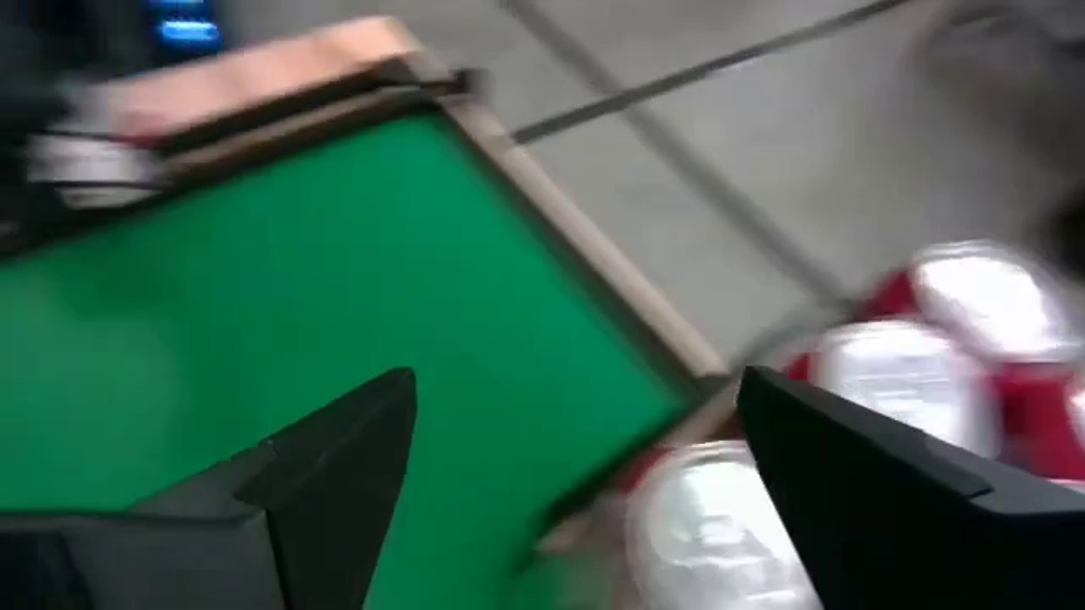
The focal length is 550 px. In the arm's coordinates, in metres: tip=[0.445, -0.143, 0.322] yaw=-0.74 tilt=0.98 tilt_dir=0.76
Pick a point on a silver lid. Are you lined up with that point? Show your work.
Silver lid: pixel (890, 363)
Where the gripper would land, going straight down: (508, 604)
Gap right in the picture: about 0.112 m
Gap up in the picture: about 0.041 m
Picture right, in the arm's axes = (cos(yaw), sin(yaw)) = (cos(-0.74), sin(-0.74)) = (0.738, -0.674)
Picture up, in the arm's axes = (-sin(yaw), cos(yaw)) = (0.674, 0.738)
Move = gap right * picture right + gap up * picture up = 0.112 * (0.738, -0.674) + 0.041 * (0.674, 0.738) = (0.110, -0.045) m
Target = tip + move = (0.445, -0.143) + (0.110, -0.045) = (0.555, -0.188) m
Length of the move = sqrt(0.110^2 + (-0.045)^2) = 0.119 m
Lined up (within 0.02 m)? 0.119 >= 0.02, so no
